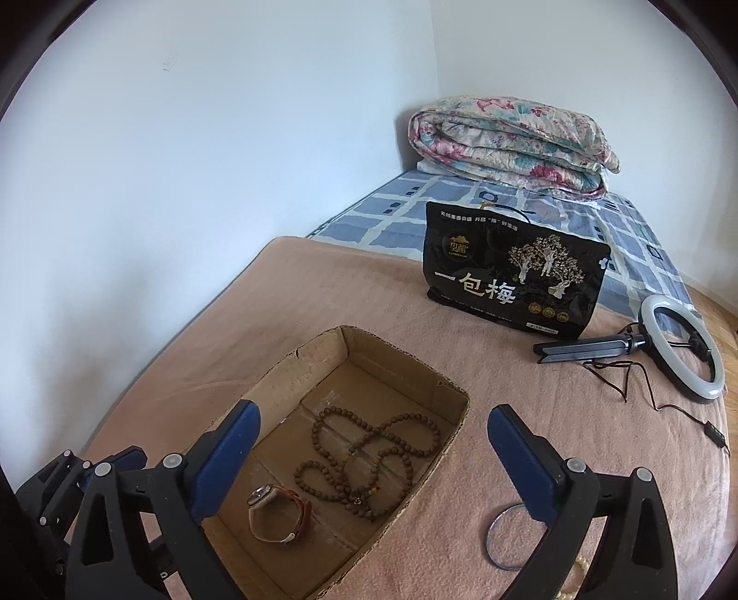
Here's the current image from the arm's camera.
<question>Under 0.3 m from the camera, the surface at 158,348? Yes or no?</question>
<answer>no</answer>
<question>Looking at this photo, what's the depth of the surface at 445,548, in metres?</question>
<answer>0.182 m</answer>
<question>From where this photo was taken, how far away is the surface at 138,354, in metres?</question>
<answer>0.354 m</answer>
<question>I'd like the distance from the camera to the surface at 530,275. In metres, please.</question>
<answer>0.300 m</answer>
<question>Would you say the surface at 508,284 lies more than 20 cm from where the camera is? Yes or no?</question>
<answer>yes</answer>
